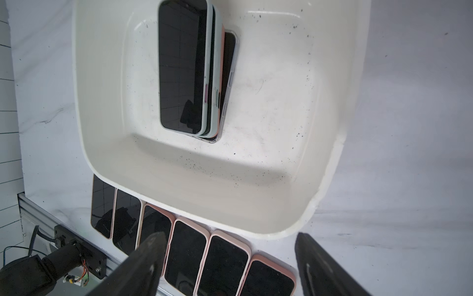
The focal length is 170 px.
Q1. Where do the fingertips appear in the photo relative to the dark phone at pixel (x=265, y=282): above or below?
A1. The fingertips appear above the dark phone at pixel (x=265, y=282) in the photo.

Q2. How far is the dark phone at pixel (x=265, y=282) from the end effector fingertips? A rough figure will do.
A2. That's about 0.24 meters.

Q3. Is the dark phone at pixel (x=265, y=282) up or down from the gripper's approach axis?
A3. It's down in the gripper's frame.

